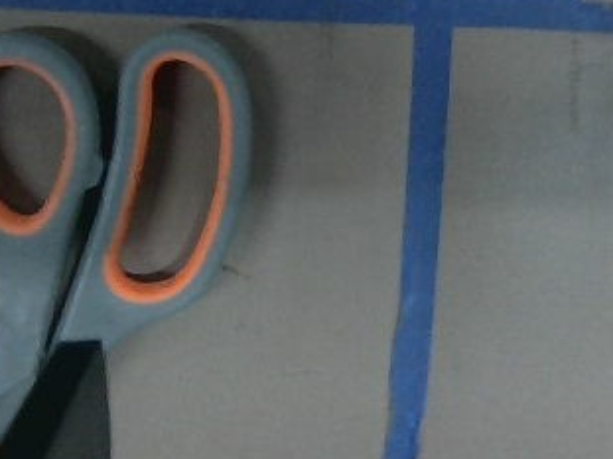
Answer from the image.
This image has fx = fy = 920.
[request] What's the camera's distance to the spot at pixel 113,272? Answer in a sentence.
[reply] It's 23.3 cm away.
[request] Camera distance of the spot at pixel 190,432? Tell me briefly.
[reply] About 25.5 cm.
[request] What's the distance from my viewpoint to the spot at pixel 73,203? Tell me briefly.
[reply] Somewhere near 22.7 cm.
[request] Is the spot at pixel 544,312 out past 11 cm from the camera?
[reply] Yes
